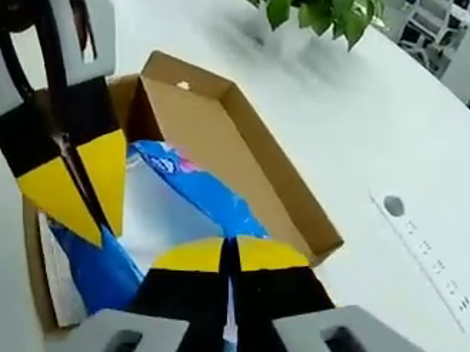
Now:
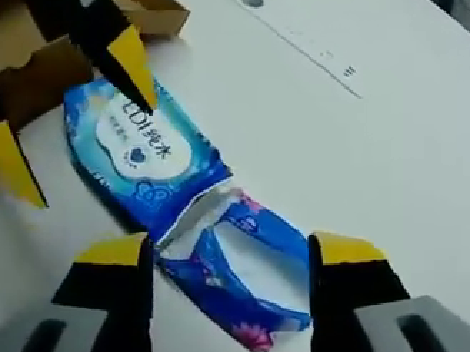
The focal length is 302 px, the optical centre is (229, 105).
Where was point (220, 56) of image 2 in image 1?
[358, 291]
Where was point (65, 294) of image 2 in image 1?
on the gripper
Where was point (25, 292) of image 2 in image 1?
out of view
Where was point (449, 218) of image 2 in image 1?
out of view
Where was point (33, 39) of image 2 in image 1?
hidden
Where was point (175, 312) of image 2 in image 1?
out of view
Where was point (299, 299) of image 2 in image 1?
out of view
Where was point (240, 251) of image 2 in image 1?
out of view
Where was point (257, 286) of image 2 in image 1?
out of view
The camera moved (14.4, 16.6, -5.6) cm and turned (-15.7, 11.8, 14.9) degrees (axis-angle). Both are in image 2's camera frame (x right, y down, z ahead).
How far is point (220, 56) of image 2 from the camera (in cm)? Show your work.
In image 1: (358, 291)
Lens distortion: too large to triangulate
Depth by eye ≈ 42.4 cm
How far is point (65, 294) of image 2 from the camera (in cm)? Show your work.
In image 1: it moves with the camera, so can't triangulate
Depth by eye ≈ 6.1 cm
